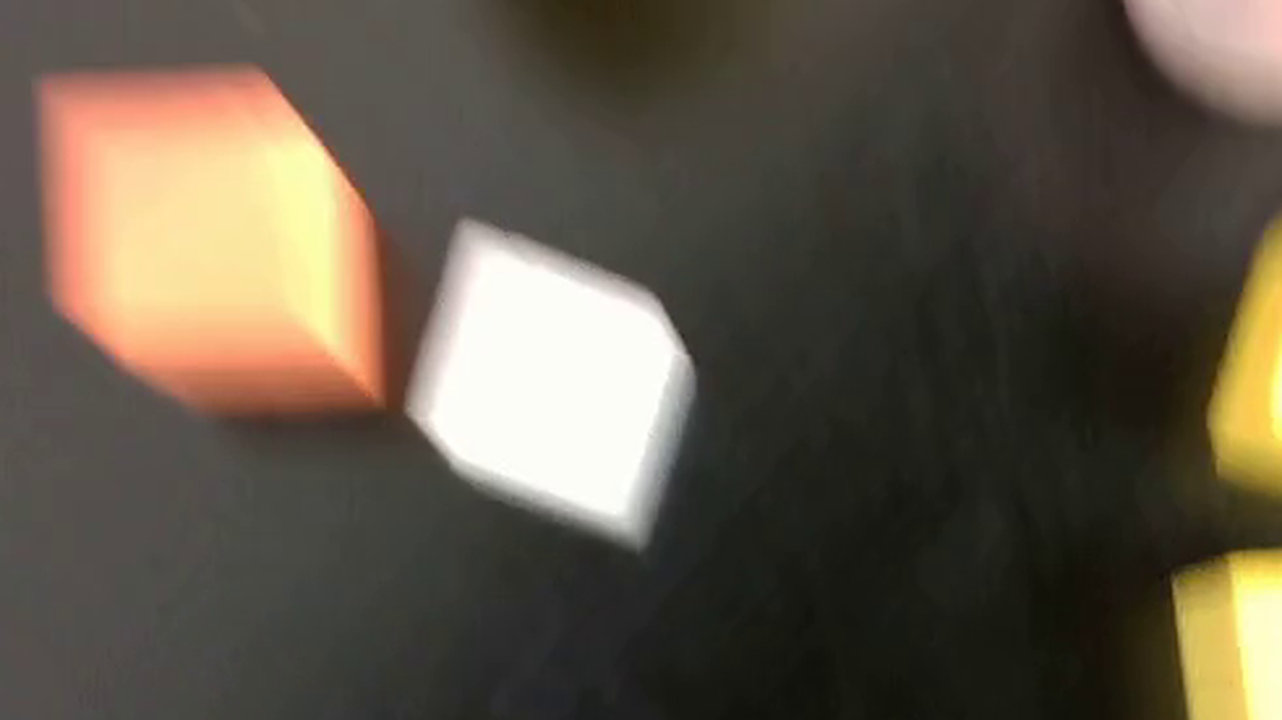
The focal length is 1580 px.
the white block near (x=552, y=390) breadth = 5.3 cm
